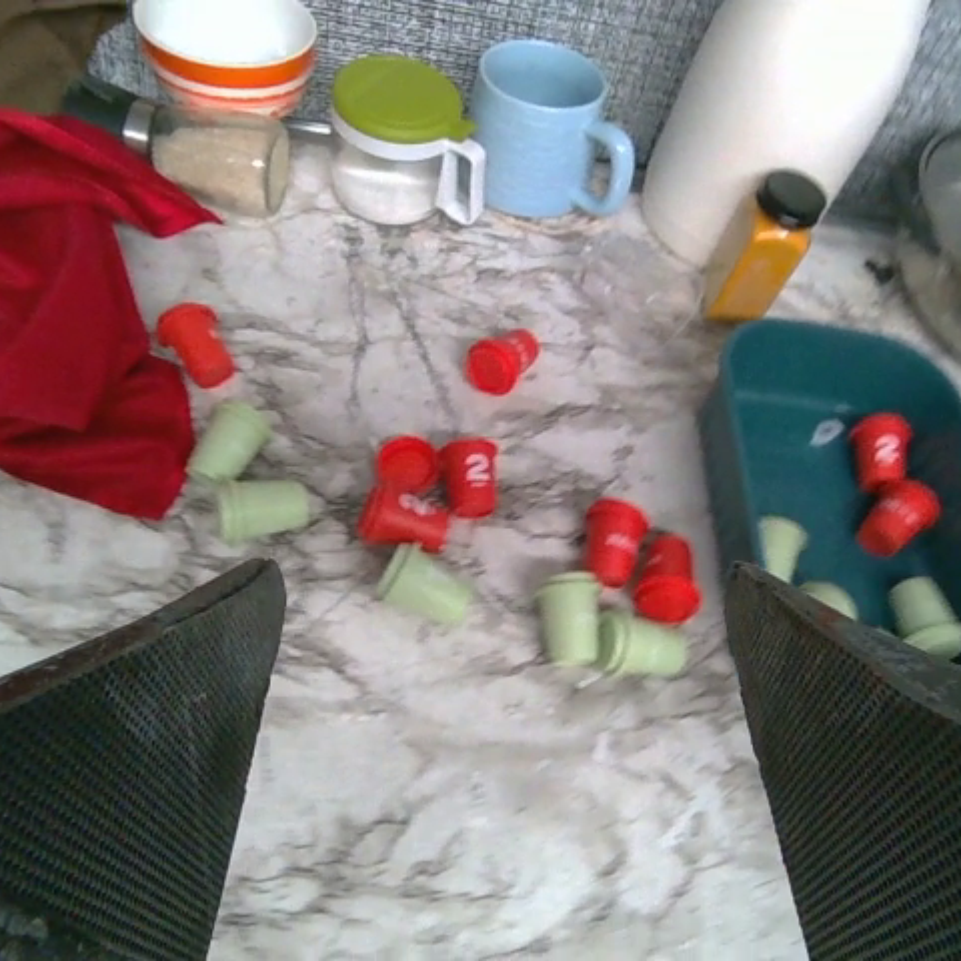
If a finger tracing straight across the picture must touch the green lid before the small yellow bottle at pixel [761, 249], does it start from the left or right?
Answer: Left
Explaining to a person looking back at the camera: is the green lid on their left or right relative to the small yellow bottle at pixel [761, 249]?
Answer: Right
